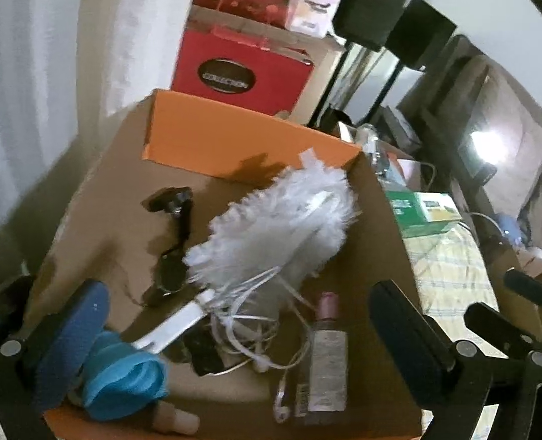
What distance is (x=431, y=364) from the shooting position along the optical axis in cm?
7.1

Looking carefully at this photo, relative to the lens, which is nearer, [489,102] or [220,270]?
[220,270]

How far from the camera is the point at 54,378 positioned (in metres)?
0.061

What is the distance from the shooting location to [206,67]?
0.540 m

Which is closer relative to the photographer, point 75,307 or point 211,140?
point 75,307

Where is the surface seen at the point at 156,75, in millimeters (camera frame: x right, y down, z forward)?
(-169, -217, 406)

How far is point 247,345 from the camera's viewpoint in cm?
23.5

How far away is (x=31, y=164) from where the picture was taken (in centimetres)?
27.6

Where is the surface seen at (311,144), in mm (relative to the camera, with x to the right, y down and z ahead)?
(44, -80, 322)

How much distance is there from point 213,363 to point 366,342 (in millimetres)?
135

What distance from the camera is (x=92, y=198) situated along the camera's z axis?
190 mm

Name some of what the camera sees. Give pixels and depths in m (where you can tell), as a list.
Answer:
- smooth white plastic handle [172,325]: 0.209 m
- clear glossy plastic bottle [323,367]
- fluffy white fibre duster [282,222]: 0.260 m

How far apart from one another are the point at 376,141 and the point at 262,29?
434 mm

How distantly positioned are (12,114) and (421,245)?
0.548 metres

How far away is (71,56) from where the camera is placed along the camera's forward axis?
0.219 meters

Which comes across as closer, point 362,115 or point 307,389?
point 307,389

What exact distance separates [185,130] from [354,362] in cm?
28.3

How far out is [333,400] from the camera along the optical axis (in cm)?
20.7
